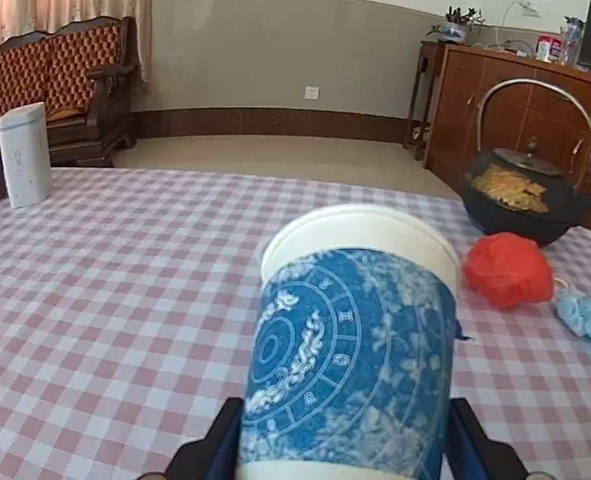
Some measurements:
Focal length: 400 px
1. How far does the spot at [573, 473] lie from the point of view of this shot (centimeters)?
approx. 15.9 cm
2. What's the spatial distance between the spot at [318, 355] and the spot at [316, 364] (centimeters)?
approx. 0.2 cm
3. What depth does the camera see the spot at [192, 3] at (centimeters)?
approx. 212.8 cm
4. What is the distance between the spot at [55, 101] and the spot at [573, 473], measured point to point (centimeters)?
approx. 268.9 cm
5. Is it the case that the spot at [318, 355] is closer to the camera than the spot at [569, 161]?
yes
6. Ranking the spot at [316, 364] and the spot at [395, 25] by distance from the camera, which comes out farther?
the spot at [395, 25]
